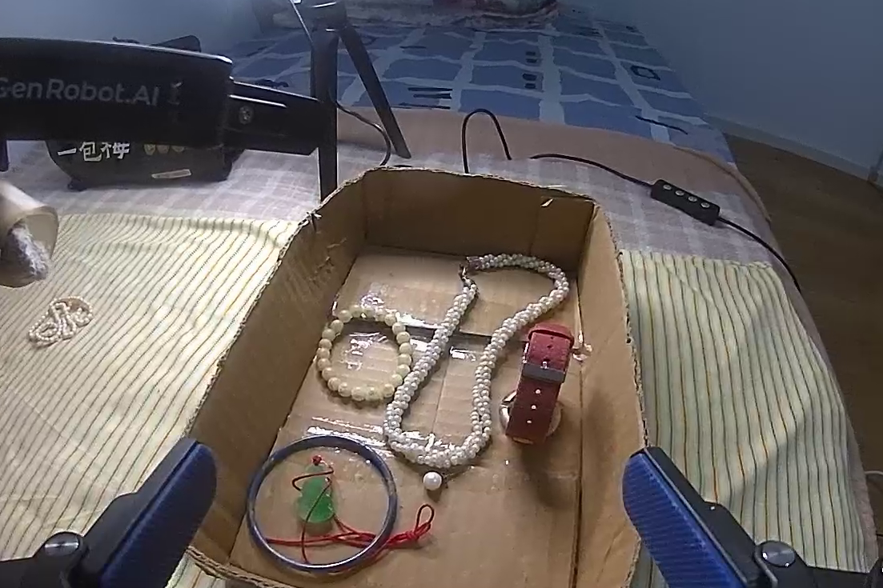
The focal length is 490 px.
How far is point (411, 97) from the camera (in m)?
0.66
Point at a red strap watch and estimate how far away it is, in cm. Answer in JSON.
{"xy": [547, 356], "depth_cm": 21.2}
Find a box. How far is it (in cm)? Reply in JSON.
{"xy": [529, 554], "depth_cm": 19.6}
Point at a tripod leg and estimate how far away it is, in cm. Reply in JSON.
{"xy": [351, 38], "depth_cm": 40.0}
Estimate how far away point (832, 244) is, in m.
0.98
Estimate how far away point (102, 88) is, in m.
0.08
